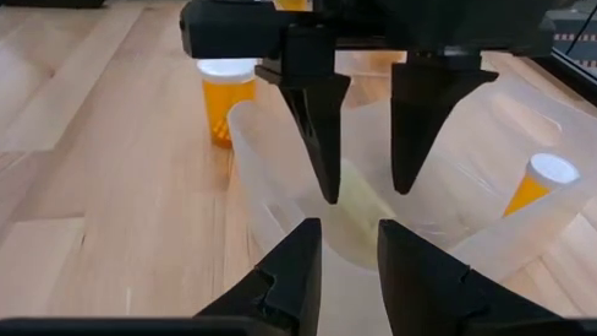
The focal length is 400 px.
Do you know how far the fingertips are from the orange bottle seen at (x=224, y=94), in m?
About 0.216m straight-line.
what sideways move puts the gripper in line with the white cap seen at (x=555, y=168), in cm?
Looks like 12.6cm to the right.
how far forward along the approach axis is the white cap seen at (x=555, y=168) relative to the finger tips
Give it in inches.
4.5in forward.
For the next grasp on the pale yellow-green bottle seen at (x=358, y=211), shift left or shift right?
For the pale yellow-green bottle seen at (x=358, y=211), it's right.
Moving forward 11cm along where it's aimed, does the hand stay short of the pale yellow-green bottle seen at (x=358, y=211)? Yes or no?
yes
